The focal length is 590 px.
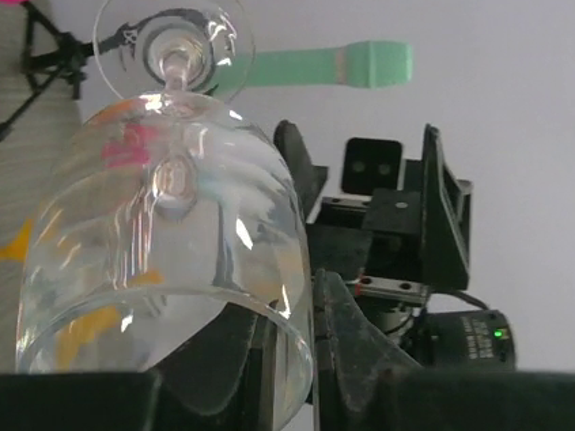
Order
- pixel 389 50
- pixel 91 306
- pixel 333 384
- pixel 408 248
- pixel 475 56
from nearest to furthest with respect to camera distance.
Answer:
1. pixel 333 384
2. pixel 91 306
3. pixel 408 248
4. pixel 389 50
5. pixel 475 56

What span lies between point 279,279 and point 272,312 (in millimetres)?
10

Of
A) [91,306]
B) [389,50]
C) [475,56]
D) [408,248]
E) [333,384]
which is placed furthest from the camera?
[475,56]

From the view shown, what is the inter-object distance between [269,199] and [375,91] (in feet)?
2.002

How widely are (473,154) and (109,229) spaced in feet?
2.169

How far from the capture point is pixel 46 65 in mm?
616

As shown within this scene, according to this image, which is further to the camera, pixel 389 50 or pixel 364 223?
pixel 389 50

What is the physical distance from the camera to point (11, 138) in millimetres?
594

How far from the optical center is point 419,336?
0.371 m

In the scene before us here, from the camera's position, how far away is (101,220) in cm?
13.2

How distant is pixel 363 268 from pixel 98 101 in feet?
1.800

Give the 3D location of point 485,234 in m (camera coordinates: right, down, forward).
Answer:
(0.254, 0.024, 0.743)

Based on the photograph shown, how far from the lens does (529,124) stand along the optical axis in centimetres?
71.0

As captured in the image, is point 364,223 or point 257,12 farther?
point 257,12

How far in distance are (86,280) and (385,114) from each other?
64.9 centimetres

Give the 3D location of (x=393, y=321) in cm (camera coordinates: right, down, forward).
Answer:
(6.0, 6.0, 32.9)

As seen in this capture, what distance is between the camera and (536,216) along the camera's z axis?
73.0cm

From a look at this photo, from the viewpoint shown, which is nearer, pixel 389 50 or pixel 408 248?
pixel 408 248

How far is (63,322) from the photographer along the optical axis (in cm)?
11.8

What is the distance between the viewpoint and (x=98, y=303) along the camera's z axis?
0.389 feet

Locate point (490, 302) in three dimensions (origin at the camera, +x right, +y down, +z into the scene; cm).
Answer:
(26.4, 11.3, 75.8)

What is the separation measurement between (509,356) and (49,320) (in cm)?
31.2

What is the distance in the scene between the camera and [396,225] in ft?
1.115
